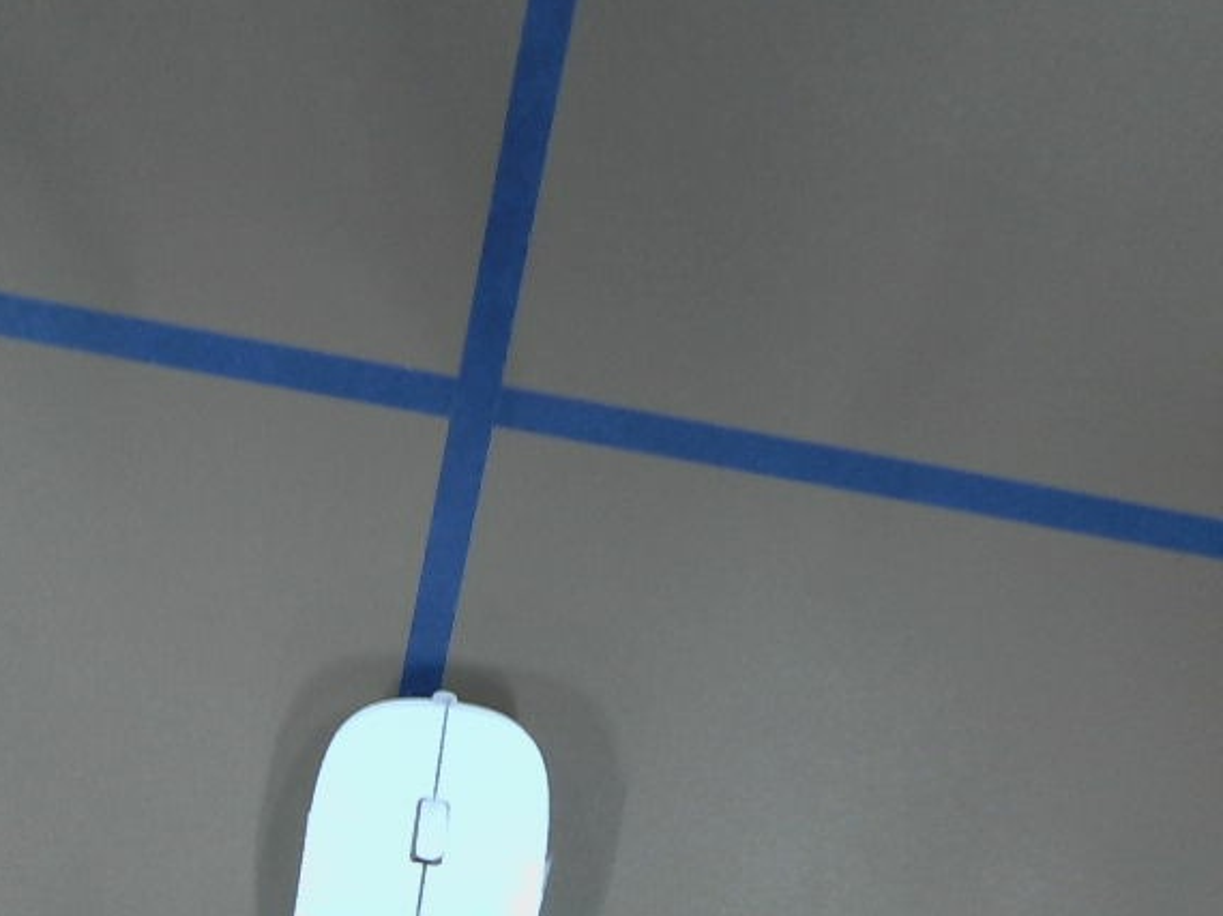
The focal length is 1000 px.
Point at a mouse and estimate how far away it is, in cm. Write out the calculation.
Pixel: (430, 814)
Edge pixels: (307, 821), (548, 821)
Span in the image = 548 - 307 = 241 px
Physical span ~ 5.6 cm
Distance = focal length * physical span / span in the image = 1000 * 5.6 / 241 = 23.2 cm
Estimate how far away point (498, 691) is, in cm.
24.6
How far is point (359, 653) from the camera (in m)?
0.24
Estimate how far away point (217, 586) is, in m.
0.24
